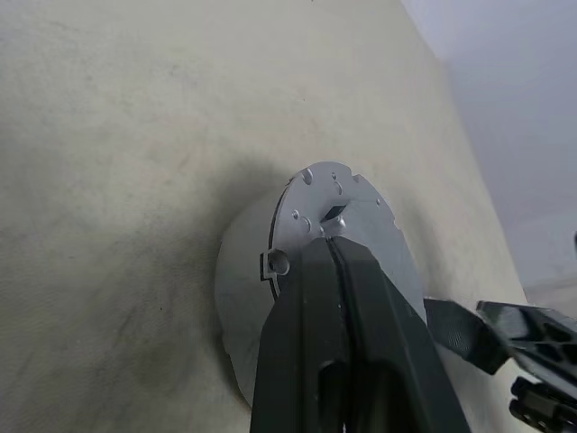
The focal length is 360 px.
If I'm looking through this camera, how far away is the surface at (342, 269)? approximately 0.076 metres
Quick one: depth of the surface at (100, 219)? approximately 0.104 metres
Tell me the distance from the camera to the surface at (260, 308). approximately 0.098 metres
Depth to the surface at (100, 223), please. approximately 0.104 metres
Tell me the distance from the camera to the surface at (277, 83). approximately 0.210 metres
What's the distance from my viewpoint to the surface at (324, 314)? approximately 0.065 metres
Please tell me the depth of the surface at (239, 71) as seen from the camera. approximately 0.185 metres
